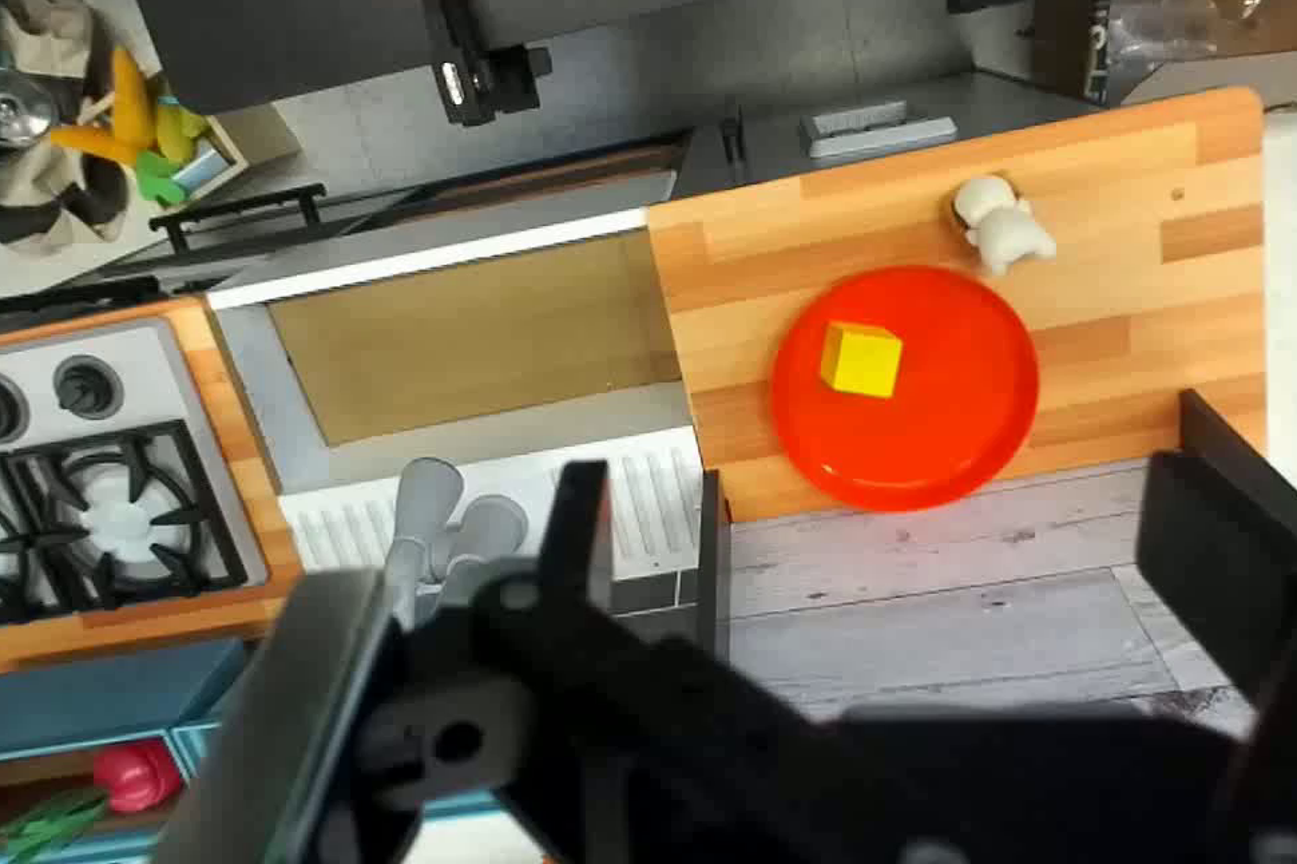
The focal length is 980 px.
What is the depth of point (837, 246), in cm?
67.0
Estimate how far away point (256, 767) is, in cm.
8.4
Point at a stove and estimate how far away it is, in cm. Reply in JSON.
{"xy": [46, 491], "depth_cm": 75.4}
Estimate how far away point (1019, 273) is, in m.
0.67
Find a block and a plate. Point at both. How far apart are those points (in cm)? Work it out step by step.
Block: pixel (863, 359), depth ≈ 67.0 cm
Plate: pixel (954, 381), depth ≈ 69.7 cm
Gap across the image ≈ 7.0 cm
Depth gap = 69.7 - 67.0 = 2.7 cm
Straight-line distance = √(gap across the image² + depth gap²) = √(7.0² + 2.7²) = 7.5 cm
